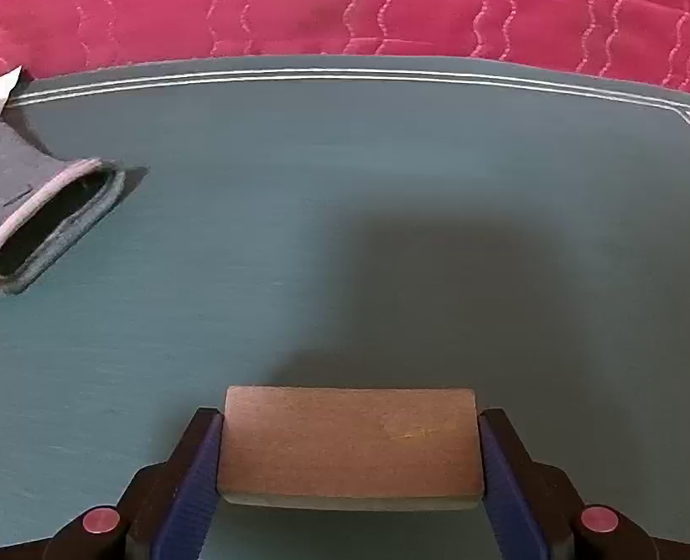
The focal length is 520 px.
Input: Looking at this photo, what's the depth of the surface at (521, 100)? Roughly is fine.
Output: About 13 inches.
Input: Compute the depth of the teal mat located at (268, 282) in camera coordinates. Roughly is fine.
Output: About 8 inches.
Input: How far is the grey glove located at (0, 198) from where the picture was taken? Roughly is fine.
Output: About 8 inches.
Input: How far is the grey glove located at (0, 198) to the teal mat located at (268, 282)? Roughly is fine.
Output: About 6 inches.
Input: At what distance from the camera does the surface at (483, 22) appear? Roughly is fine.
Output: About 14 inches.
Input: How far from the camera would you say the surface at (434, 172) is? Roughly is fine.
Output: About 10 inches.
